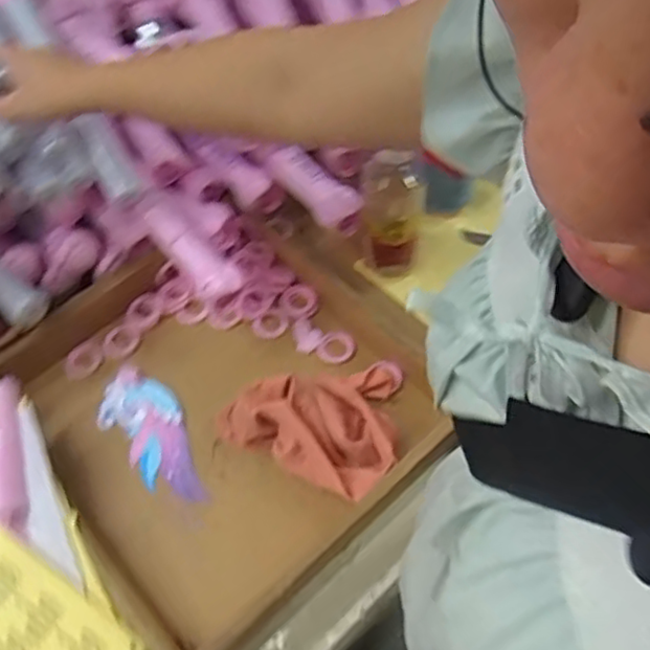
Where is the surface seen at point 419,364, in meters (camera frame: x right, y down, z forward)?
(0.095, 0.040, 0.703)

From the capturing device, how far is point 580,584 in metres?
0.244

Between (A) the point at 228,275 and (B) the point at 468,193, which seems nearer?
(A) the point at 228,275

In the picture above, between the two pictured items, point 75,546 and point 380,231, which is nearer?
point 75,546

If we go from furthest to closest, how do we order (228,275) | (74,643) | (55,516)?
(228,275) > (55,516) > (74,643)

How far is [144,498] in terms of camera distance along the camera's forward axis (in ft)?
2.215

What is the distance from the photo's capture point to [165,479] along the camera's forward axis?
2.251 ft

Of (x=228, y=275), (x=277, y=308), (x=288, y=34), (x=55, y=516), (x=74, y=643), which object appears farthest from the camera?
(x=277, y=308)

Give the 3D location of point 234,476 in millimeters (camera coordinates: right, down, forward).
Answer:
(-88, 149, 685)

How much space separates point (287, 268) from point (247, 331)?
0.089 metres

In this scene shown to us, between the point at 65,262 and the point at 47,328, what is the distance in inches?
2.80

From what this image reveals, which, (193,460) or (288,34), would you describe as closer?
(288,34)

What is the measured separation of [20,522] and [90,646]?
13.0cm

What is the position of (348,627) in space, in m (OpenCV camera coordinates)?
(0.020, 0.266, 0.613)

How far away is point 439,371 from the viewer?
35.0cm

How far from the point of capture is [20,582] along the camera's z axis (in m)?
0.600

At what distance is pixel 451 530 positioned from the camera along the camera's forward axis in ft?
1.025

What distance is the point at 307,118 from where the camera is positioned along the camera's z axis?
45.9 centimetres

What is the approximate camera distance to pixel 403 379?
0.720m

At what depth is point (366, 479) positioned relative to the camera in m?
0.640

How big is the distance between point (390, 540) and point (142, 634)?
0.228 meters

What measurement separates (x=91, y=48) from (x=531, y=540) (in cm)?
73.1

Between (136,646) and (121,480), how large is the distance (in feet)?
0.538
